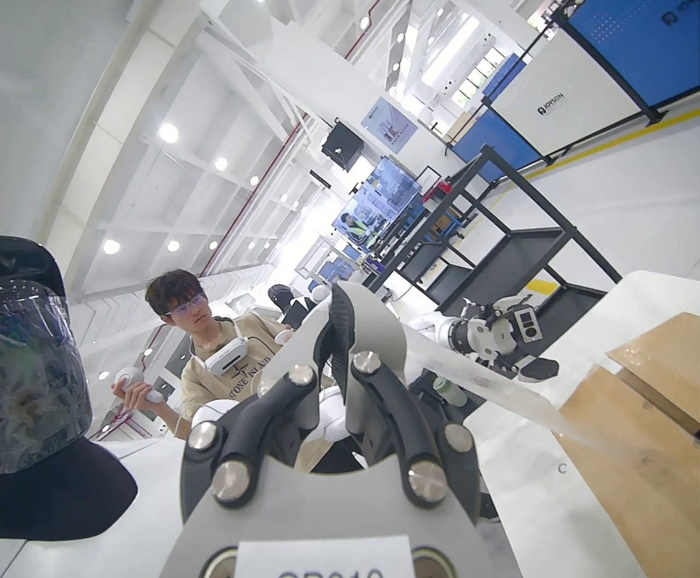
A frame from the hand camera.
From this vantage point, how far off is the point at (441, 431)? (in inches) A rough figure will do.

roughly 3 inches

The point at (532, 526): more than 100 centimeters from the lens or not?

no

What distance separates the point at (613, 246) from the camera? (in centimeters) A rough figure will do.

roughly 138 centimeters

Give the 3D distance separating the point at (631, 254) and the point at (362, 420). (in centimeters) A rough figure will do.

roughly 188 centimeters

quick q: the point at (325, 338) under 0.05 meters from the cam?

no

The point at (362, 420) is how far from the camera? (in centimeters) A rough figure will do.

roughly 8 centimeters

